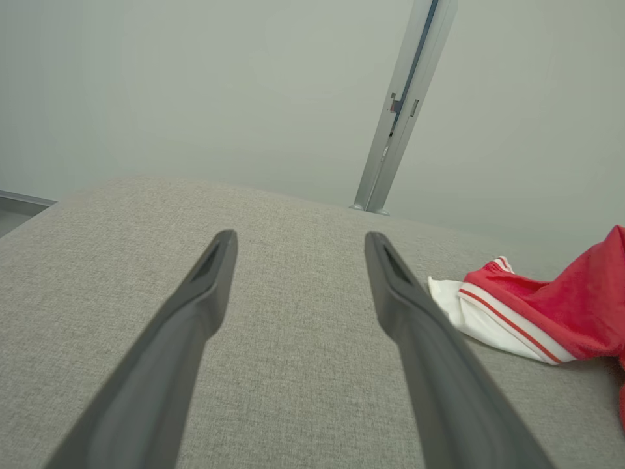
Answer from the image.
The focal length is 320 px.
How far is the point at (381, 68) from where the picture was taken, in mm? Digits only.

639

Check: the point at (395, 292) nearer than 40 mm to camera?

no

Find the depth of the point at (196, 191). [mm] Digits only.

418

in the picture how much farther away the point at (331, 415) is than the point at (161, 350)
[mm] Digits only.

140

camera to the point at (373, 262) distance pls
[mm] Digits only.

99

For this image, determine the depth of the point at (388, 221). [mm] Digits only.

457

